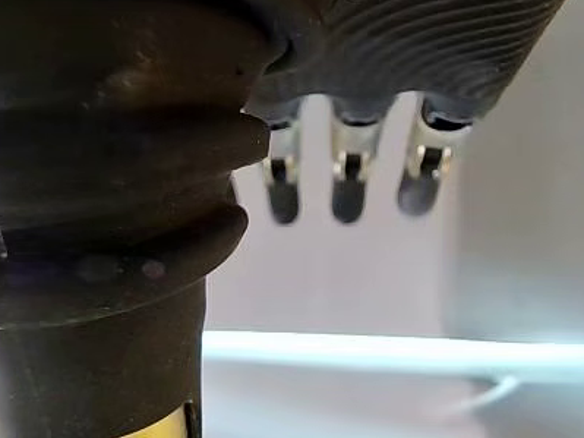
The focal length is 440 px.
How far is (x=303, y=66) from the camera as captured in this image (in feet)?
0.303

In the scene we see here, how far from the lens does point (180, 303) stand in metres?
0.075

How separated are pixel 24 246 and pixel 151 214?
1.7cm

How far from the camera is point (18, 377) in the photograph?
70 millimetres

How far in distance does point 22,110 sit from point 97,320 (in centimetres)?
3.3

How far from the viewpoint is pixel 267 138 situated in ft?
0.269

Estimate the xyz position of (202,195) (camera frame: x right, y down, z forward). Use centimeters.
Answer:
(-1.4, -0.4, 7.0)

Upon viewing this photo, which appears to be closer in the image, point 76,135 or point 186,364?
point 76,135

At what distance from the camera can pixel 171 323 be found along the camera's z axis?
0.076 m

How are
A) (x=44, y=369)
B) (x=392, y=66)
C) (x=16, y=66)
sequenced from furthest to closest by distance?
(x=392, y=66), (x=44, y=369), (x=16, y=66)

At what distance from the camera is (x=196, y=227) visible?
0.070 m

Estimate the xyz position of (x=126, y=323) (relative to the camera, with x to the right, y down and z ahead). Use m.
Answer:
(-0.027, 0.017, 0.071)

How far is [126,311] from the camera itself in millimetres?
66

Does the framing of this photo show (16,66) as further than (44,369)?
No

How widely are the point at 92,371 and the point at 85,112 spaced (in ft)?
0.143

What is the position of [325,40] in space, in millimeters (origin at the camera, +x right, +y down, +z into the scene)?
(6, -32, 84)

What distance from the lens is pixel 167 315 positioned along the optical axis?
7.4cm

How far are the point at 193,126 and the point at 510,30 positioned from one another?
67mm

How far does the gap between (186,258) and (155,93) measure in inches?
0.93

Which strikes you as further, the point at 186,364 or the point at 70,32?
the point at 186,364

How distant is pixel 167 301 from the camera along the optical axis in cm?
7.3

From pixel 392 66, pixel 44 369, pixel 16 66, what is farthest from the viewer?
pixel 392 66
